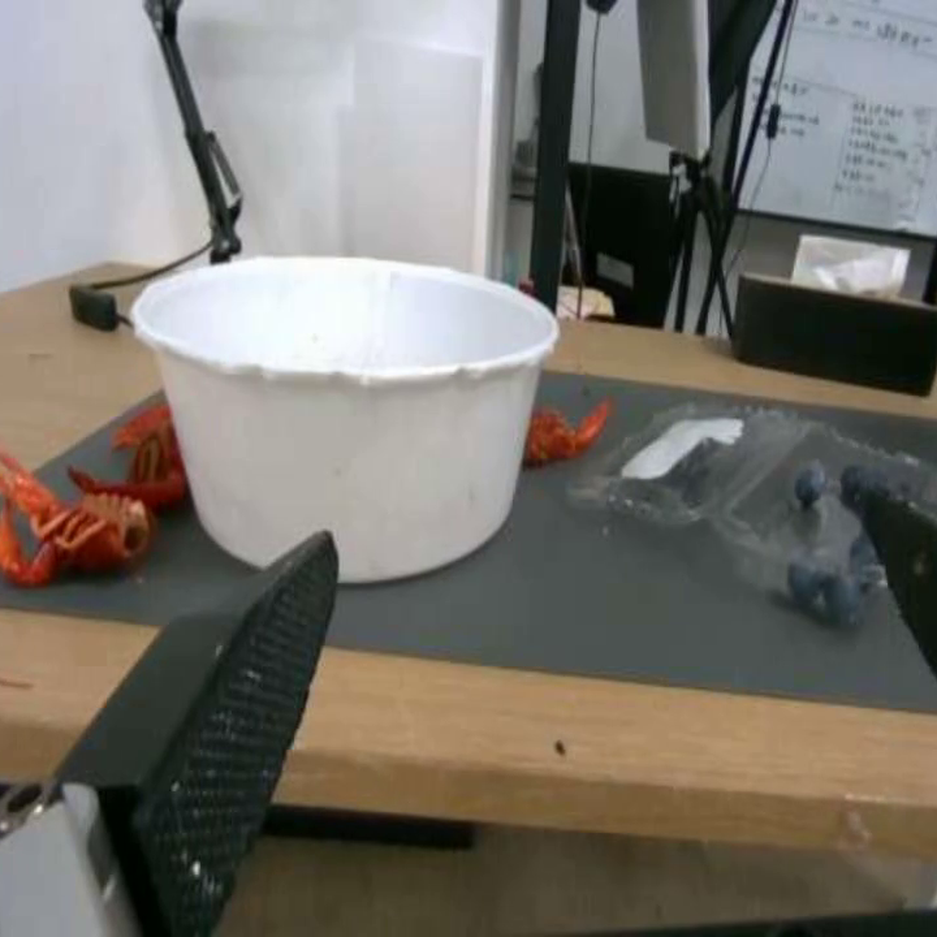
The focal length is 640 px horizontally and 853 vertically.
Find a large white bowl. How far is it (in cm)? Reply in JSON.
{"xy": [350, 398], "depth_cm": 27.4}
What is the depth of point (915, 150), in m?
2.500
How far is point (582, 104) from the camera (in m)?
2.675
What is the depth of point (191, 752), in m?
0.073
